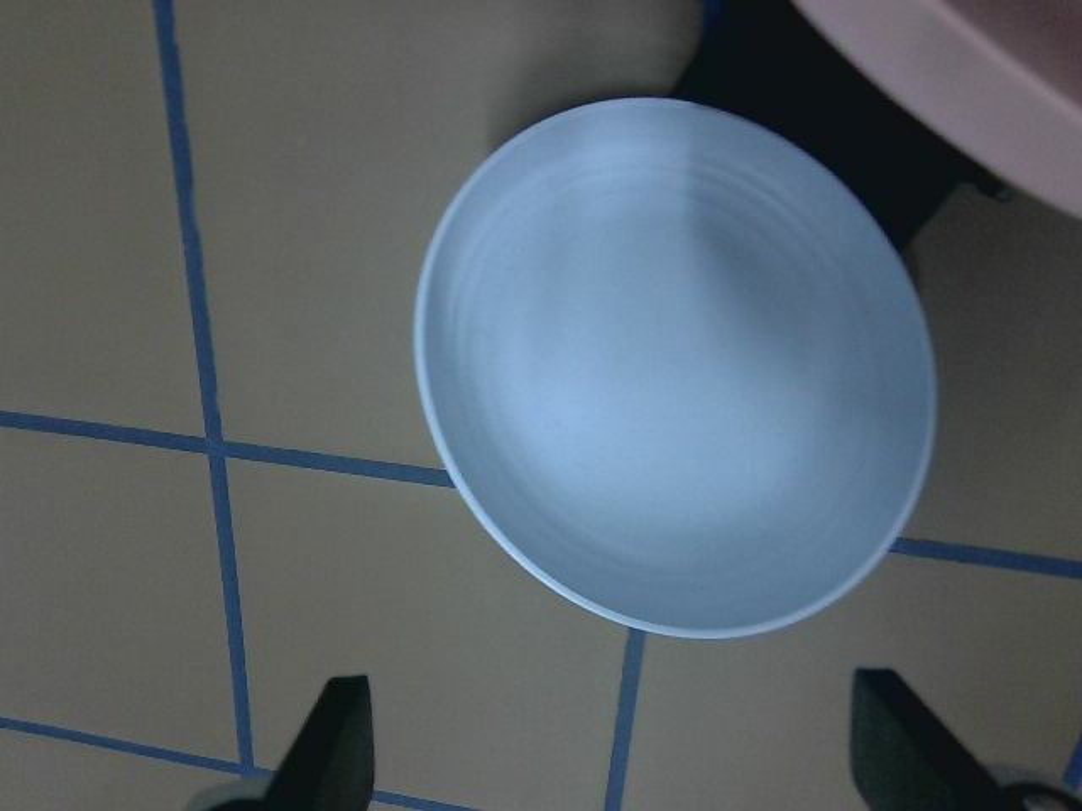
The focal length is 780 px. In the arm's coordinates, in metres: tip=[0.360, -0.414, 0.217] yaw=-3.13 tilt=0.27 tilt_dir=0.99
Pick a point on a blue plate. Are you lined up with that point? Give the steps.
Blue plate: at (675, 364)
Spot straight below the gripper: (644, 382)
Offset right in the picture: about 0.014 m
Offset up in the picture: about 0.009 m
Picture right, in the arm's axes = (cos(yaw), sin(yaw)) = (cos(-3.13), sin(-3.13)) = (-1.000, -0.012)
Picture up, in the arm's axes = (-sin(yaw), cos(yaw)) = (0.012, -1.000)
Move = offset right * picture right + offset up * picture up = 0.014 * (-1.000, -0.012) + 0.009 * (0.012, -1.000) = (-0.014, -0.009) m
New position = tip + move = (0.360, -0.414) + (-0.014, -0.009) = (0.346, -0.423) m
Length of the move = sqrt((-0.014)^2 + (-0.009)^2) = 0.017 m
Lined up (within 0.02 m)? 0.017 < 0.02, so yes
